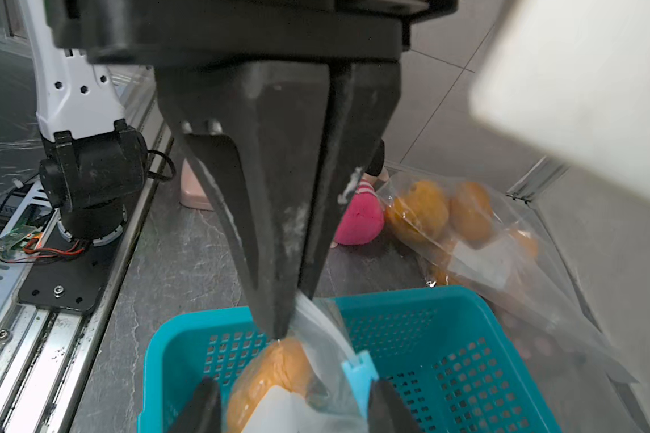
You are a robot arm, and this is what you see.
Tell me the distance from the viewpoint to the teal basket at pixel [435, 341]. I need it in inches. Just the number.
17.3
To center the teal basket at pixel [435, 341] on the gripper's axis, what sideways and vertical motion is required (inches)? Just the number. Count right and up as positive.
6.0, -10.5
